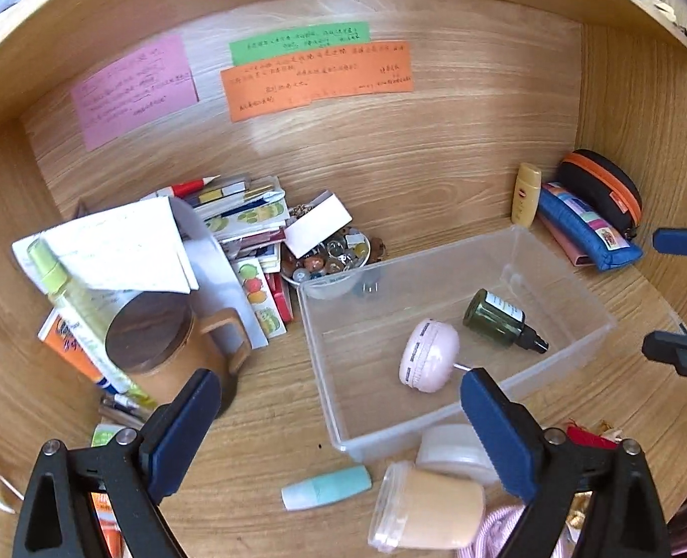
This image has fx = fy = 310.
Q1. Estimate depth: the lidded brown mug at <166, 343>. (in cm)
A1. 19.8

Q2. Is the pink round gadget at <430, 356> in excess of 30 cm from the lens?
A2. No.

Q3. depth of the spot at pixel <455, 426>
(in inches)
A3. 7.1

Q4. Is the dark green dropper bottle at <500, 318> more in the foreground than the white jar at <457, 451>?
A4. No.

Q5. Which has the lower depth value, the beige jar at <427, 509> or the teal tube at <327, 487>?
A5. beige jar

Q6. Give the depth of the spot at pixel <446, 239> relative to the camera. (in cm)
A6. 43.1

